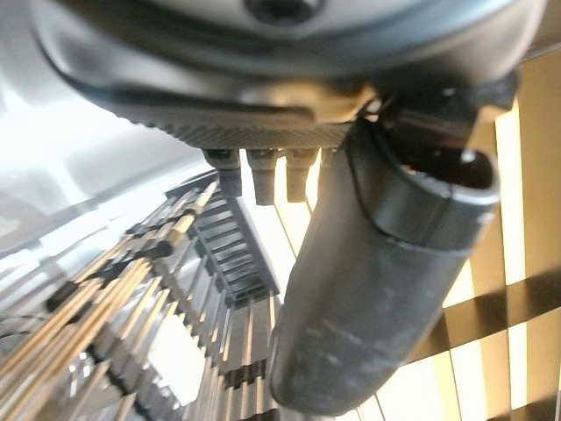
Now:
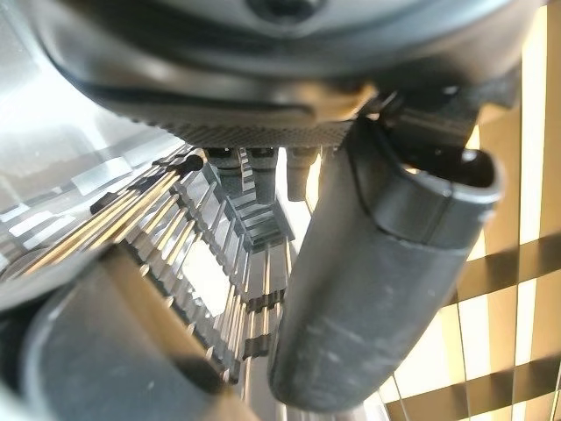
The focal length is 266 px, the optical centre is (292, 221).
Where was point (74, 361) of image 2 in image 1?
out of view
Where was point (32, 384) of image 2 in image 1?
out of view
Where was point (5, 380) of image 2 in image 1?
out of view
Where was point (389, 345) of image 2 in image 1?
on the gripper
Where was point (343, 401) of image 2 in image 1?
on the gripper
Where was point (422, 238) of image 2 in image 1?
on the gripper
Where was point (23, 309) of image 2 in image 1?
out of view
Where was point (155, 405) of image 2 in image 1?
out of view
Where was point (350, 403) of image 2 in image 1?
on the gripper
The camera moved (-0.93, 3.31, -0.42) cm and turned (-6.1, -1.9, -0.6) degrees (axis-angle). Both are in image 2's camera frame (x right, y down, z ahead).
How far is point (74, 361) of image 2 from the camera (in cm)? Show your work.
In image 1: out of view, so can't triangulate
Depth: about 7.8 cm
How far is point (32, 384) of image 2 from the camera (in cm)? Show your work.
In image 1: out of view, so can't triangulate
Depth: about 6.6 cm
